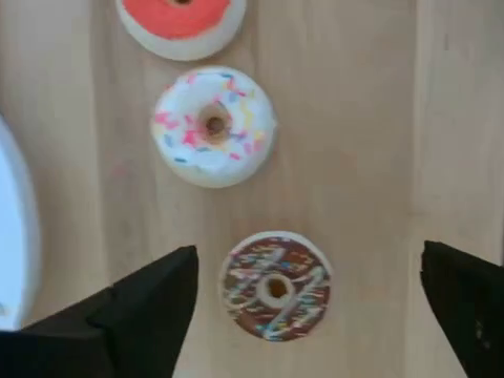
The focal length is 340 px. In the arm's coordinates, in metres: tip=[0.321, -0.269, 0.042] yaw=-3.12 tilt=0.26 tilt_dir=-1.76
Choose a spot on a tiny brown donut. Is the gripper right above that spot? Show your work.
Tiny brown donut: at (275, 286)
Spot straight below the gripper: (295, 229)
Error right in the image ≈ -0.009 m
Error up in the image ≈ -0.025 m
Image right, in the arm's axes = (cos(yaw), sin(yaw)) = (cos(-3.12), sin(-3.12)) = (-1.000, -0.022)
Image up, in the arm's axes = (-sin(yaw), cos(yaw)) = (0.022, -1.000)
Move = error right × image right + error up × image up = -0.009 × (-1.000, -0.022) + (-0.025) × (0.022, -1.000) = (0.008, 0.025) m
Goal = tip + move = (0.321, -0.269) + (0.008, 0.025) = (0.329, -0.244) m
Length of the move = √(0.008² + 0.025²) = 0.026 m
Lined up (within 0.02 m)? 0.026 ≥ 0.02, so no
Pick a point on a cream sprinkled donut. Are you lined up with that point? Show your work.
Cream sprinkled donut: at (214, 125)
Spot straight below the gripper: (295, 229)
Error right in the image ≈ -0.033 m
Error up in the image ≈ 0.044 m
Image right, in the arm's axes = (cos(yaw), sin(yaw)) = (cos(-3.12), sin(-3.12)) = (-1.000, -0.022)
Image up, in the arm's axes = (-sin(yaw), cos(yaw)) = (0.022, -1.000)
Move = error right × image right + error up × image up = -0.033 × (-1.000, -0.022) + 0.044 × (0.022, -1.000) = (0.034, -0.043) m
Goal = tip + move = (0.321, -0.269) + (0.034, -0.043) = (0.355, -0.312) m
Length of the move = √(0.034² + (-0.043)²) = 0.055 m
Lined up (within 0.02 m)? 0.055 ≥ 0.02, so no
